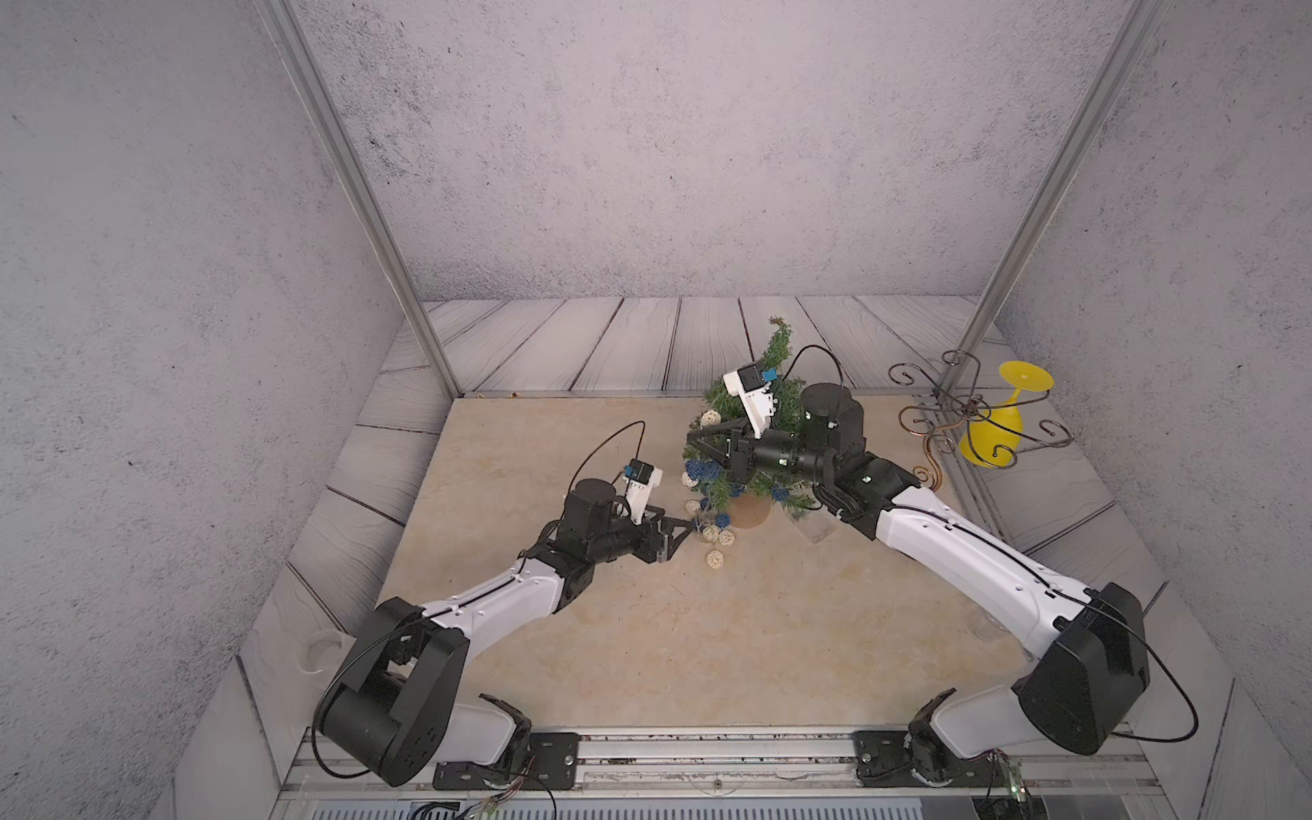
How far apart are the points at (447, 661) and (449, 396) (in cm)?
92.7
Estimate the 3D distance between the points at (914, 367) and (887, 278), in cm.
32.4
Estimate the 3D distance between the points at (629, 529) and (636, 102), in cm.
66.6
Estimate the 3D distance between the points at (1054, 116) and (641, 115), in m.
0.662
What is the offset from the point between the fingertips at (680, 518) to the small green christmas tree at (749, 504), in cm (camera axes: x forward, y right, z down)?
12.2, 13.4, -0.6
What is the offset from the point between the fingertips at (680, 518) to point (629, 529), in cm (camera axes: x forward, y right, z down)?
-9.3, -7.6, 0.0
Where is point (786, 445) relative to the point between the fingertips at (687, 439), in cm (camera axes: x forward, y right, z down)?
-7.4, 12.0, 0.7
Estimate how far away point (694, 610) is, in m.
0.899
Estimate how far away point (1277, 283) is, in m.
0.575
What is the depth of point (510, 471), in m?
1.099
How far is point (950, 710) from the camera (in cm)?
62.3
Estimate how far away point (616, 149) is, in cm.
86.4
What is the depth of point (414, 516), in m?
1.034
